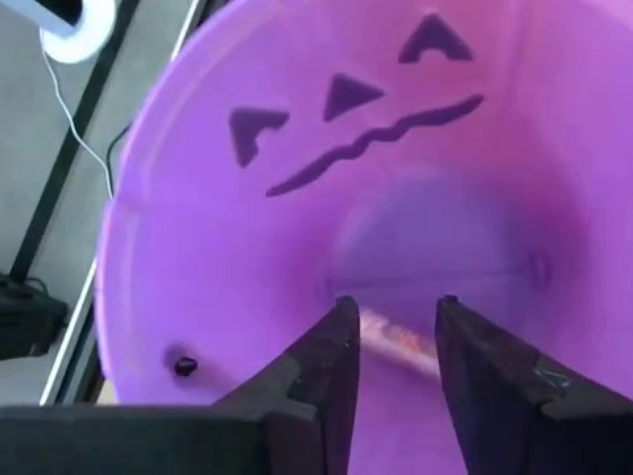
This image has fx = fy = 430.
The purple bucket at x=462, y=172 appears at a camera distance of 8.3 inches.
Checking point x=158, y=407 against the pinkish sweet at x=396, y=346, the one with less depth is point x=158, y=407.
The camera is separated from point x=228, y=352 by 6.5 inches.
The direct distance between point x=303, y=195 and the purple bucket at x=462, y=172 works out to 3.2 inches.
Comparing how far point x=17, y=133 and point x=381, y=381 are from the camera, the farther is point x=17, y=133.
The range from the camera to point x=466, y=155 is 8.1 inches.
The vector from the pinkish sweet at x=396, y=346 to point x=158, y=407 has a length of 7.5 inches.
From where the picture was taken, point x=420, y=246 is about 8.7 inches away.
